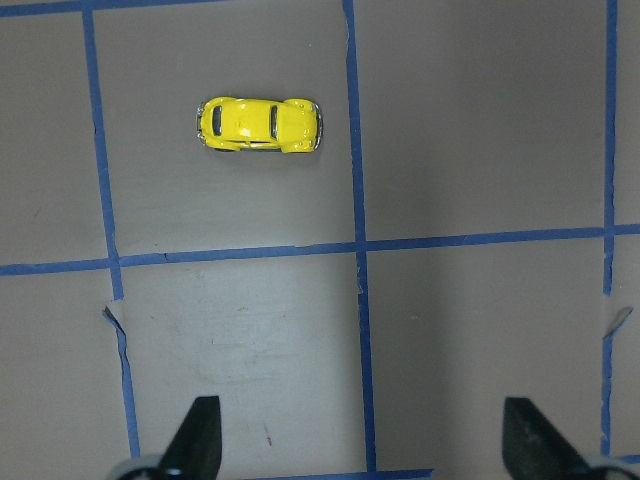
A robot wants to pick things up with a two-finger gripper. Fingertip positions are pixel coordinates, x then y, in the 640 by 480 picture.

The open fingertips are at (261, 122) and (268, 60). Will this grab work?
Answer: No

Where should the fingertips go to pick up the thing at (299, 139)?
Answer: [[257, 89], [258, 160]]

